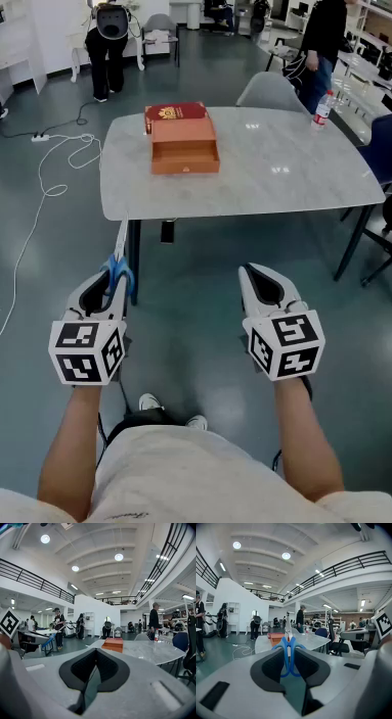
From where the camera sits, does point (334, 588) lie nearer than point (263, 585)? yes
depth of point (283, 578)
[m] 5.98 m
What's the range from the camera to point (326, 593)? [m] 2.41 m
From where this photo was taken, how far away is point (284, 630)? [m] 5.12 m
